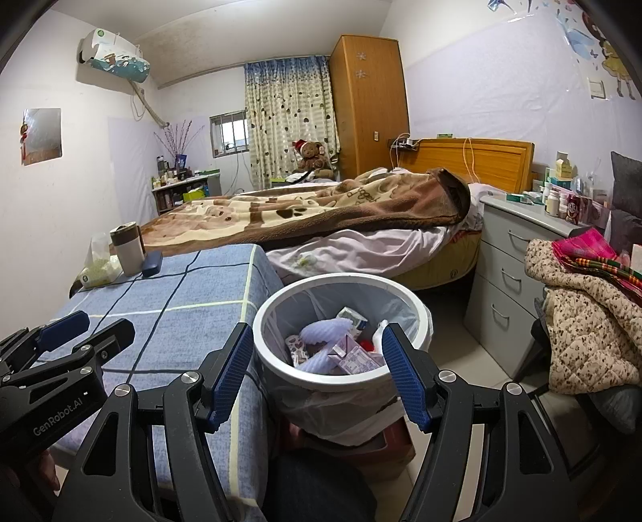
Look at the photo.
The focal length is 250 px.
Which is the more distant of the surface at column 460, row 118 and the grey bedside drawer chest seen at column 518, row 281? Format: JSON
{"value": "surface at column 460, row 118"}
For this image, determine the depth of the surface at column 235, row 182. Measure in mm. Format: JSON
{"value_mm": 2684}
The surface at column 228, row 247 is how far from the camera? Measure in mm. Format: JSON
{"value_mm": 636}
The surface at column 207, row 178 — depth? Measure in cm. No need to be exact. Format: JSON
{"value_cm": 230}
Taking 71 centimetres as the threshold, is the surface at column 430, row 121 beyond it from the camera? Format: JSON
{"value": true}
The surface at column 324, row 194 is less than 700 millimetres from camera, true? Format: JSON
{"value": false}
